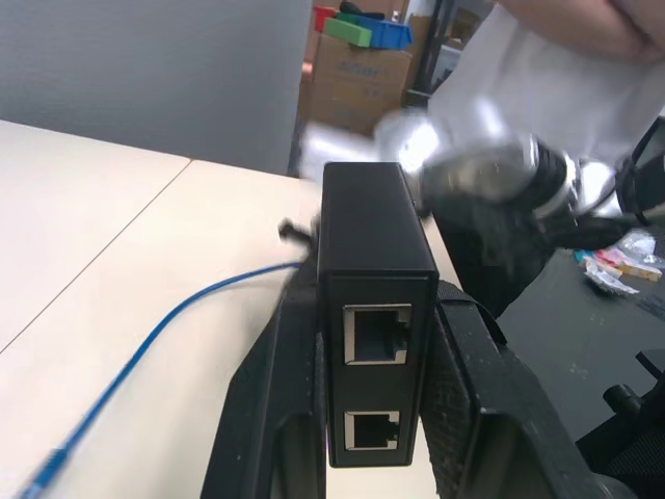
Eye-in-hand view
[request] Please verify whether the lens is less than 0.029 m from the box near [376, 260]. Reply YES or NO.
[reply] NO
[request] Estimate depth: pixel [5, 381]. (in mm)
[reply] 265 mm
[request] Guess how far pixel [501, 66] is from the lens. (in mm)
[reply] 646 mm
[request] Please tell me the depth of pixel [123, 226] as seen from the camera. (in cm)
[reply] 44 cm
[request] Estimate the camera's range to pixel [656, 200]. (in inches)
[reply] 12 in
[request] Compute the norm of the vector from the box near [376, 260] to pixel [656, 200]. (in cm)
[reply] 33 cm
